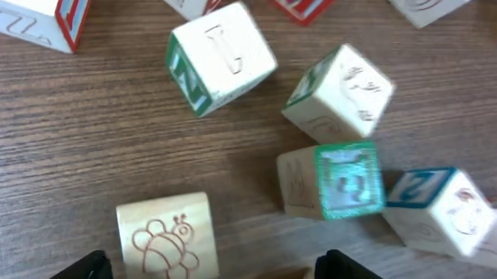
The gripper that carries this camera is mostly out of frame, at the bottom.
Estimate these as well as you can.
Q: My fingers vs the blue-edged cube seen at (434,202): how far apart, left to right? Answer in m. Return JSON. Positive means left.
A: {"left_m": -0.097}
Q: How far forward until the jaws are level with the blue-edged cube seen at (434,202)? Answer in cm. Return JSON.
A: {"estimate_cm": 3.8}
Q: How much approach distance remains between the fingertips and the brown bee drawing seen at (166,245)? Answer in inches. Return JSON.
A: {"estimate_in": 0.2}
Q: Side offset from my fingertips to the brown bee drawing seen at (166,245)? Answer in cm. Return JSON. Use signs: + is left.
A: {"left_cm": 1.7}
